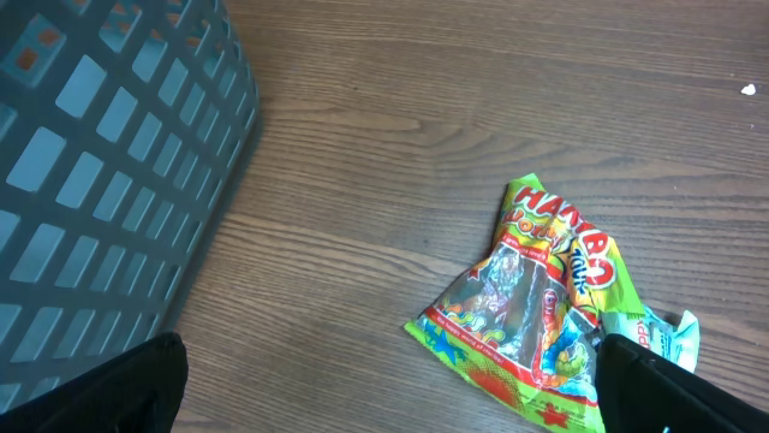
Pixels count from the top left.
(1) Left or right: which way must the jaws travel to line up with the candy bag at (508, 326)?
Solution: I'd say right.
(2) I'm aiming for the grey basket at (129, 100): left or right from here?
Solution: My answer: left.
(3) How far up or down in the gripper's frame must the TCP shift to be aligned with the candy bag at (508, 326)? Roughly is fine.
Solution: The gripper should go 4 inches down.
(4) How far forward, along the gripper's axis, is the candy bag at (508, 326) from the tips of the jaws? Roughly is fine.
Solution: 5 inches.
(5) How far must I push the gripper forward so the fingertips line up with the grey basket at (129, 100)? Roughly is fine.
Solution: 5 inches along the approach axis.
